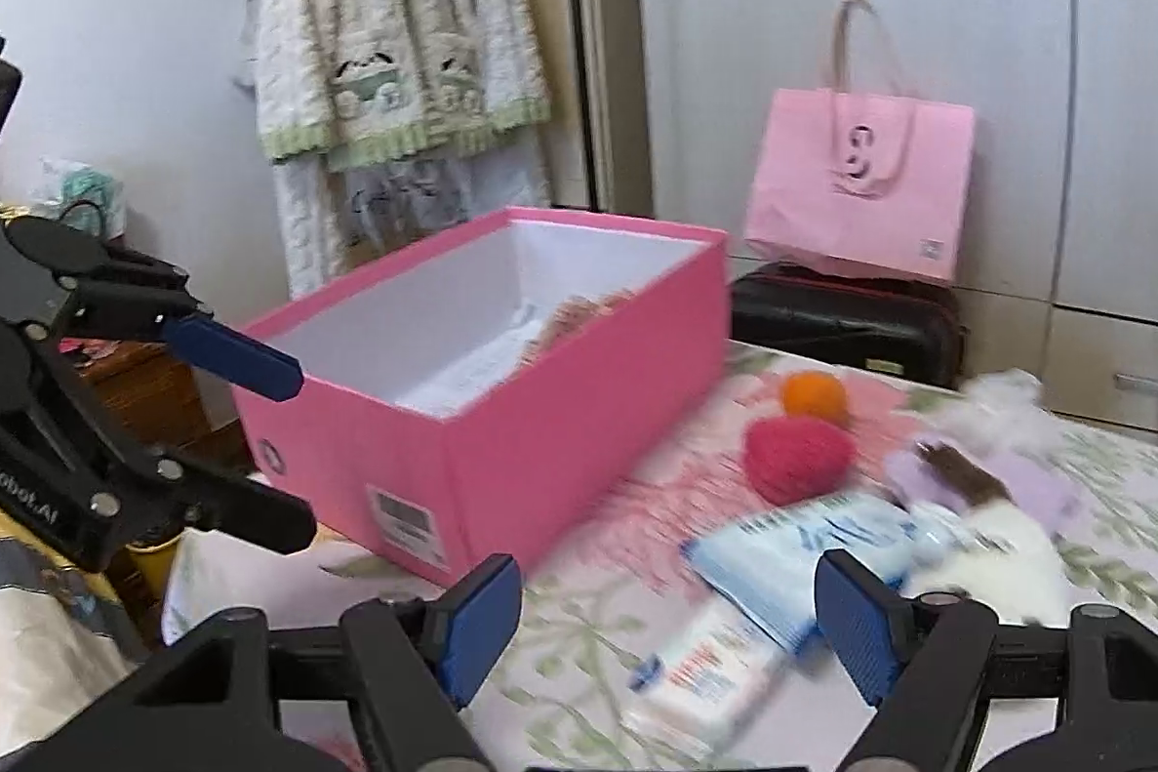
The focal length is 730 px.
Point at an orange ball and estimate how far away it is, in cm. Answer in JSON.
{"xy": [814, 393], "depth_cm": 45.7}
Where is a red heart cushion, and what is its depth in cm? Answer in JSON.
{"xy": [796, 456], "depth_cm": 39.8}
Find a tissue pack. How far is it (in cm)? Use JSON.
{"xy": [710, 680], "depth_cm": 27.4}
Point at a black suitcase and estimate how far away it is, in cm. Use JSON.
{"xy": [842, 313], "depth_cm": 98.4}
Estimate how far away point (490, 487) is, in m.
0.321
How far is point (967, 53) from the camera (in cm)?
91.2
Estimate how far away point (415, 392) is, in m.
0.529
